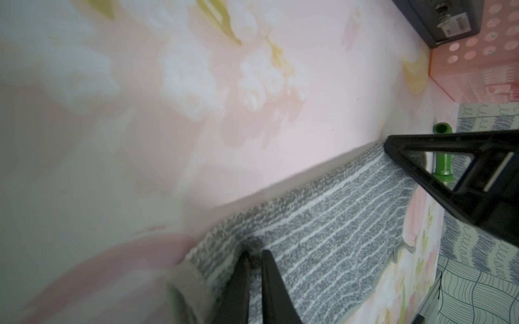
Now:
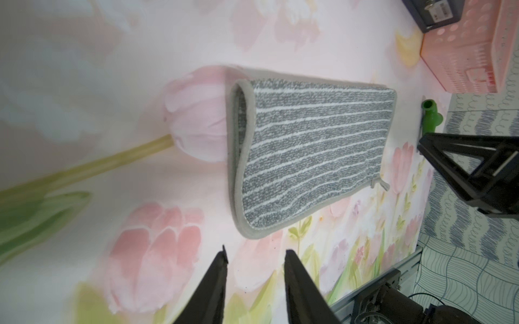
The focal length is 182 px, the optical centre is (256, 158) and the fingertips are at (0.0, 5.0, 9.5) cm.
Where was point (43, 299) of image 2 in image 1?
out of view
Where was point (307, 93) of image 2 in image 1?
[297, 217]
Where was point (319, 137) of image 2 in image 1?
[328, 251]
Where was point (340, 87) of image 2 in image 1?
[348, 175]
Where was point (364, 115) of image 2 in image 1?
[382, 186]
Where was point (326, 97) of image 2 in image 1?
[328, 203]
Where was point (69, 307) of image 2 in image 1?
out of view
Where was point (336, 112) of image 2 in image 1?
[345, 206]
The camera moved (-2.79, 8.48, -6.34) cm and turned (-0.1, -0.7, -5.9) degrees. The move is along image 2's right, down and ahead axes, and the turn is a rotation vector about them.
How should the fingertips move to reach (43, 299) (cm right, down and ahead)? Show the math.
Match in image 1: out of view, so can't triangulate
Estimated depth ≈ 9.5 cm
Right of the camera ≈ -11.1 cm
Down from the camera ≈ 6.9 cm
From the fingertips = (right, down, depth) − fingertips = (-11.1, 6.9, 9.5) − (0.0, 5.0, 9.5) = (-11.1, 1.9, 0.0) cm
Would closing now pinch that exact spot? no
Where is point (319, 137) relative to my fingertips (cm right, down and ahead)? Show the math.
Match in image 1: (328, 251)
Lens distortion: small
Without the rotation = (328, 251) rotated by (0.1, 0.7, 5.9) degrees = (321, 258)
Shift in y = 258 − 137 = 121 px
Pixels from centre = 258 − 158 = 100 px
Depth = (focal length × move down − pixels from centre × move ahead) / shift = (182 × 8.48 − 100 × (-6.34)) / 121 = (1543.36 − (-634)) / 121 = 2177.36 / 121 = 18.0 cm
Right of the camera ≈ 6.2 cm
Down from the camera ≈ -1.9 cm
From the fingertips = (right, down, depth) − fingertips = (6.2, -1.9, 18.0) − (0.0, 5.0, 9.5) = (6.2, -6.9, 8.5) cm
Would closing now pinch that exact spot? no
